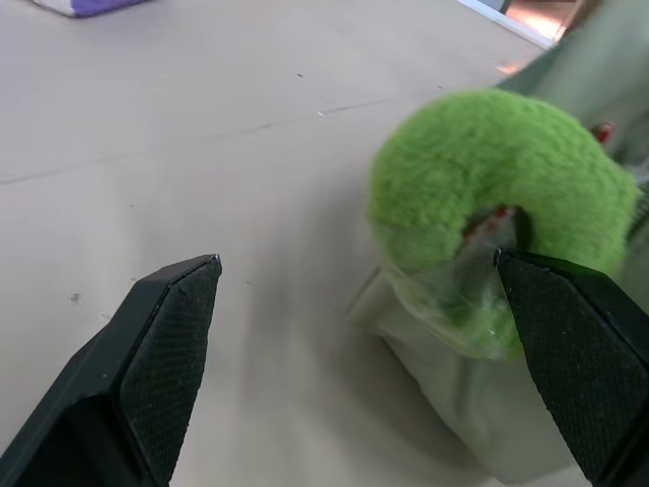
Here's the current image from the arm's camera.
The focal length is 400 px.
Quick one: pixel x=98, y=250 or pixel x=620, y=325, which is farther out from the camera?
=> pixel x=98, y=250
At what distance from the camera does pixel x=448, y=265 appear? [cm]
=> 9.9
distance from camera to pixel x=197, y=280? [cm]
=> 8.7
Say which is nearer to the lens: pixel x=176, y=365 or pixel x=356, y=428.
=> pixel x=176, y=365
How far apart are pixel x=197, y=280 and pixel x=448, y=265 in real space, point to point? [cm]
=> 5.9
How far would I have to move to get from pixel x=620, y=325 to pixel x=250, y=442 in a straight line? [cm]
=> 12.1
